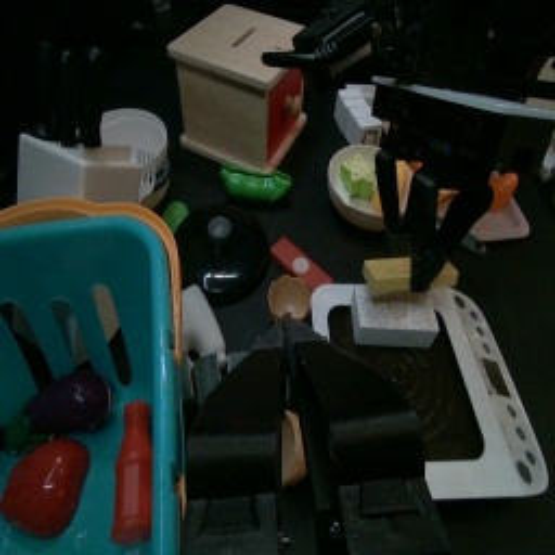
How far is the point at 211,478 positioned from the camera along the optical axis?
0.07 metres

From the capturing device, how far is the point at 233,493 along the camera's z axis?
0.229ft

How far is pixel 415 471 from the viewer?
7.1 centimetres
